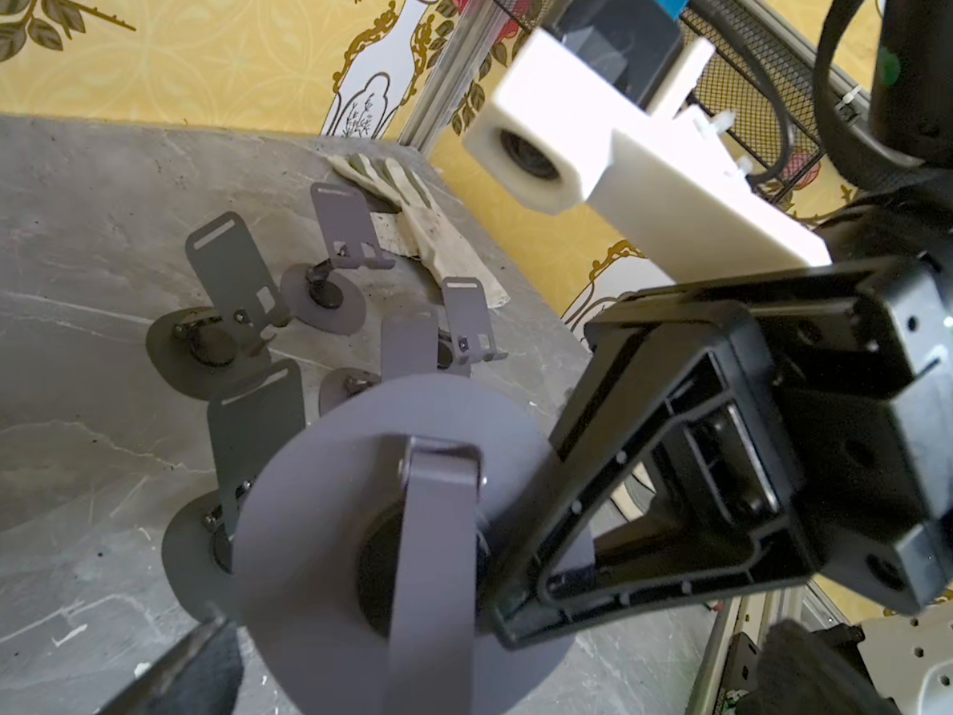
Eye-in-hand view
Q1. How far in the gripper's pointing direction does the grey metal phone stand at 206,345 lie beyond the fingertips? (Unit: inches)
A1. 11.8

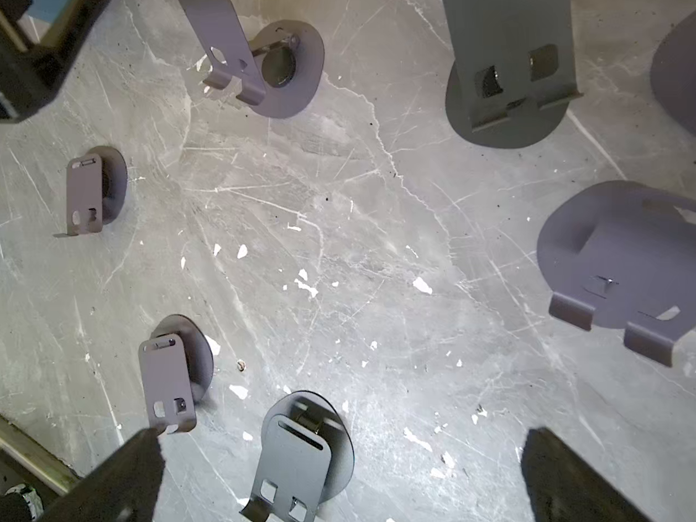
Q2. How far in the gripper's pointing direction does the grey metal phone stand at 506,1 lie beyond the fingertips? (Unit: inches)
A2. 6.3

